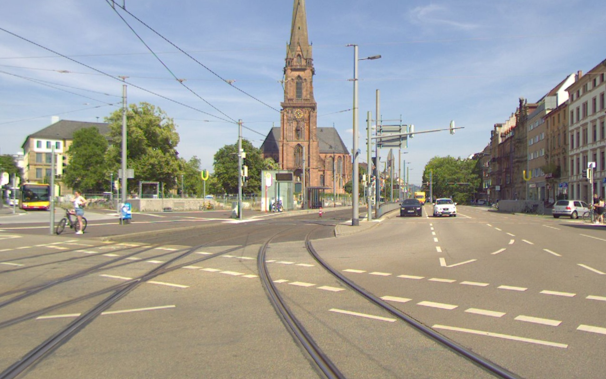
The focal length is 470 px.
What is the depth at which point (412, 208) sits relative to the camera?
38.7m

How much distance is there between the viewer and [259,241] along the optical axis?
15587mm

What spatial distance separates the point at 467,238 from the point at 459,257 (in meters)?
4.68

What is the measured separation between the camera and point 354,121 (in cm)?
2434

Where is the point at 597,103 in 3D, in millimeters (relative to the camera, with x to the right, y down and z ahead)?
(35748, -9953, 54379)

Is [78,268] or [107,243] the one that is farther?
[107,243]

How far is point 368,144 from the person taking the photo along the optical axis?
3096 centimetres

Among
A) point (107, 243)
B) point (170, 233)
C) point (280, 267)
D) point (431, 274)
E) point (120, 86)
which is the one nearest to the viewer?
point (431, 274)

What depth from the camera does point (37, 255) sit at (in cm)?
1235

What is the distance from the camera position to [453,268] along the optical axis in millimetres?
9295

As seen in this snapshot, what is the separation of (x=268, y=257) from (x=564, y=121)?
225 ft

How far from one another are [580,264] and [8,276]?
36.5 ft

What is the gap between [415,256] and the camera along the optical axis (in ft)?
36.9

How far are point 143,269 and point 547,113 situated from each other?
80.3 m

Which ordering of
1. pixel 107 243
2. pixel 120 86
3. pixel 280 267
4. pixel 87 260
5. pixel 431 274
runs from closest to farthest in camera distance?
pixel 431 274, pixel 280 267, pixel 87 260, pixel 107 243, pixel 120 86

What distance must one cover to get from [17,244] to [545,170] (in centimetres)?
7486

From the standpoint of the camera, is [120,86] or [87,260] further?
[120,86]

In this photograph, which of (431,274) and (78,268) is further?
(78,268)

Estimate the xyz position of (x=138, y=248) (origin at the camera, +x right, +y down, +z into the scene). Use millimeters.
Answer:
(-4537, 1588, 13443)

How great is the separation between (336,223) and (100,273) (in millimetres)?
14435

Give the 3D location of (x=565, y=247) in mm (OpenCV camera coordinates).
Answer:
(7168, 1527, 12297)

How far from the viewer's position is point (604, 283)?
739 cm

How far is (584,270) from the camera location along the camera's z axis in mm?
8524
